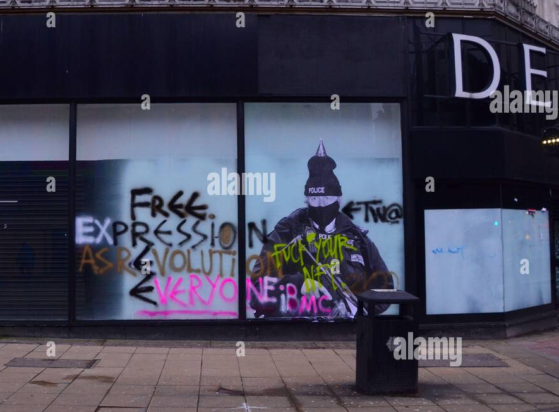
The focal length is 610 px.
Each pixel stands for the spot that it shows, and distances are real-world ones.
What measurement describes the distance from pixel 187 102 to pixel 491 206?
598cm

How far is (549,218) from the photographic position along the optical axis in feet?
43.6

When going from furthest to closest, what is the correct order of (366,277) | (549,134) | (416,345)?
(366,277) → (549,134) → (416,345)

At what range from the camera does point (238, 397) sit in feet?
24.3

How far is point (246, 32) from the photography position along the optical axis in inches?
433

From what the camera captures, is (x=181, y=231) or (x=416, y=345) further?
(x=181, y=231)

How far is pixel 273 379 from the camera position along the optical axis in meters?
8.33

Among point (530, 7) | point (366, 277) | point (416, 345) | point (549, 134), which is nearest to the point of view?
point (416, 345)

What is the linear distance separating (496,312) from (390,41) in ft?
17.6

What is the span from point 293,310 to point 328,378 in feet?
8.42

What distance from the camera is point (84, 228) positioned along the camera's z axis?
1077cm

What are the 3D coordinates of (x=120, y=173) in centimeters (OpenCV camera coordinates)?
(-289, -60, 1093)

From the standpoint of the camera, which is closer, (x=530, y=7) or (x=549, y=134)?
(x=549, y=134)

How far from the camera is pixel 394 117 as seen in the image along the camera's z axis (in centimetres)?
1157

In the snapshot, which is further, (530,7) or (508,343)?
(530,7)

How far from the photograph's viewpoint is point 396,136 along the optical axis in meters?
11.6

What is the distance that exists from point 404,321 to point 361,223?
3.77m

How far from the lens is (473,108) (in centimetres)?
1179

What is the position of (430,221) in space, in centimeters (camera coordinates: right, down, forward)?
(277, 29, 1146)

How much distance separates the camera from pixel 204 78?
10.9 m

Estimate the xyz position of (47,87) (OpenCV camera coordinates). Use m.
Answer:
(-4.16, -2.11, 10.71)

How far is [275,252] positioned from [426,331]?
10.2 feet

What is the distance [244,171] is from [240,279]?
6.38 feet
